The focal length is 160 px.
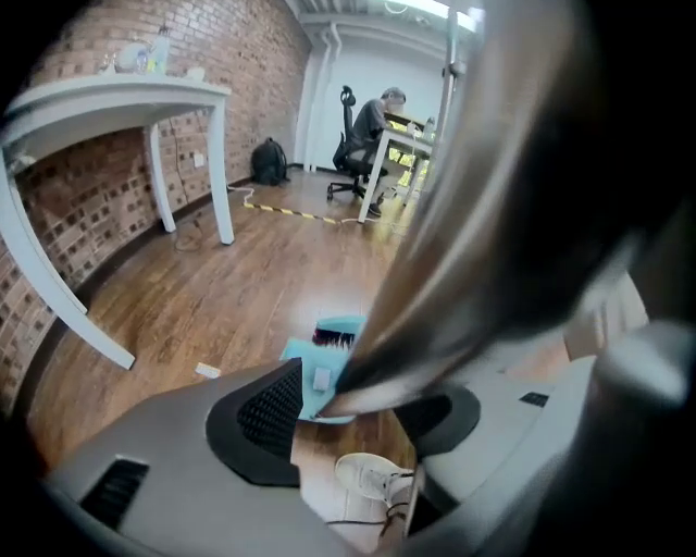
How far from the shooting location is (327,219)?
1.26m

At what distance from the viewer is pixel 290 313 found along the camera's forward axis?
59.3 centimetres

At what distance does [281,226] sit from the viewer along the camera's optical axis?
40.62 inches

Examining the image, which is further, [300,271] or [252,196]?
[252,196]

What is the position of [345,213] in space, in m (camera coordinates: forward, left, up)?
(1.426, -0.006, 0.549)

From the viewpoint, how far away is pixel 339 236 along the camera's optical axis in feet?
3.59

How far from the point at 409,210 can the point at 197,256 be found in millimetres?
2293

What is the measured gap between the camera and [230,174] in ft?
4.04

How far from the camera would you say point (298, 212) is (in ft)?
4.07

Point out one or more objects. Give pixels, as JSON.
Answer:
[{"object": "blurred bar", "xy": [479, 217]}]

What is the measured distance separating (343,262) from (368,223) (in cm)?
64.5

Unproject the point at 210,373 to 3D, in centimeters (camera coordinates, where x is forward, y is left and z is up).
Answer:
(36.5, 39.9, -29.5)

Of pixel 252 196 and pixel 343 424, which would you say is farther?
pixel 252 196

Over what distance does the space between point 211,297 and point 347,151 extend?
5.331 feet

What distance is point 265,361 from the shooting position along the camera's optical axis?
44.7 centimetres

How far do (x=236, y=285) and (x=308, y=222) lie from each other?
70.7 cm

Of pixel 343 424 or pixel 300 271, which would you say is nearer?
pixel 343 424

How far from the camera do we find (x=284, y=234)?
97.2 centimetres
